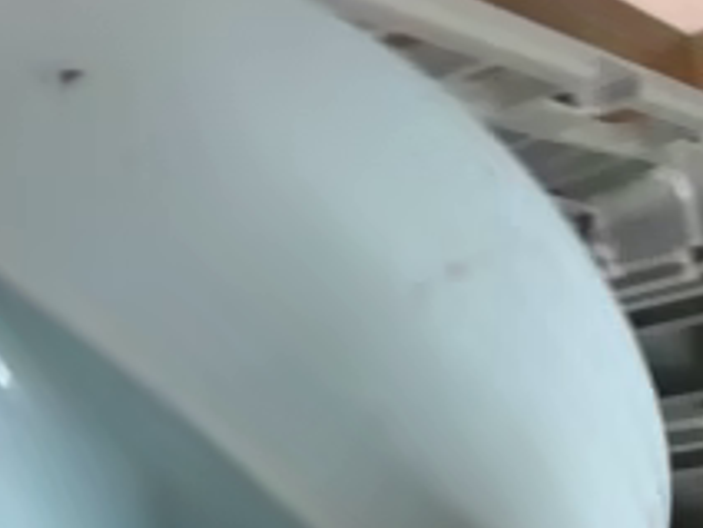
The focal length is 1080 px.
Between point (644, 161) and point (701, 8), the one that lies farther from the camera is point (701, 8).
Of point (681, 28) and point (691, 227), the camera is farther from point (681, 28).
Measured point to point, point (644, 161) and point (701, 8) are 24 cm apart.
